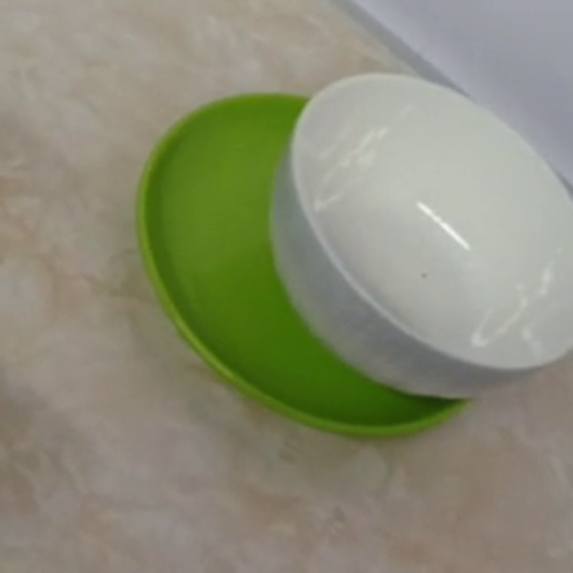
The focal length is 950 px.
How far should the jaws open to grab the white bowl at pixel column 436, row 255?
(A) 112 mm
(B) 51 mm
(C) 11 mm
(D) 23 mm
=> (A)
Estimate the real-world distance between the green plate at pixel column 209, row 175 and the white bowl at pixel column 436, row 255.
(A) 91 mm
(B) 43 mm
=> (A)
